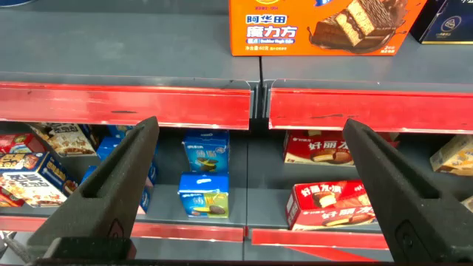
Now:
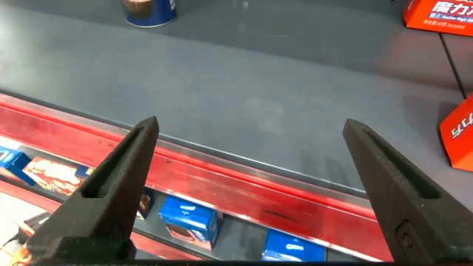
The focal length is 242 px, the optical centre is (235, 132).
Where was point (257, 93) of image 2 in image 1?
[109, 38]
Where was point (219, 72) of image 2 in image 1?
[79, 30]
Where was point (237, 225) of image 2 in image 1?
[163, 187]
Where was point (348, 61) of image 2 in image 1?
[183, 11]
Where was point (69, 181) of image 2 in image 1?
out of view
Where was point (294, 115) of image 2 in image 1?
[136, 46]
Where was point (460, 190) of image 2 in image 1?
[234, 65]
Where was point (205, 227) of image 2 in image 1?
hidden
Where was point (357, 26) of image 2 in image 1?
out of view
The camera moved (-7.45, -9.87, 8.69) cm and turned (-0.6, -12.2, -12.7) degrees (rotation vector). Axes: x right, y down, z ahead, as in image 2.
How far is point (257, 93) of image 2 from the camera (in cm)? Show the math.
In image 1: (109, 38)
Lens distortion: small
Without the rotation = (109, 38) rotated by (0.6, 12.2, 12.7) degrees = (190, 24)
Parallax in y = 24 - 93 = -69 px
Pixels from centre = 24 - 132 = -108 px
Depth = (focal length * move down - pixels from centre * move ahead) / parallax = (242 * (-9.87) - (-108) * 8.69) / (-69) = (-2388.54 - (-938.52)) / (-69) = -1450.02 / (-69) = 21.0 cm
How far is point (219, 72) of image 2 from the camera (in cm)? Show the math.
In image 1: (79, 30)
Lens distortion: small
Without the rotation = (79, 30) rotated by (0.6, 12.2, 12.7) degrees = (166, 13)
Parallax in y = 13 - 72 = -59 px
Pixels from centre = 13 - 132 = -119 px
Depth = (focal length * move down - pixels from centre * move ahead) / parallax = (242 * (-9.87) - (-119) * 8.69) / (-59) = (-2388.54 - (-1034.11)) / (-59) = -1354.43 / (-59) = 23.0 cm
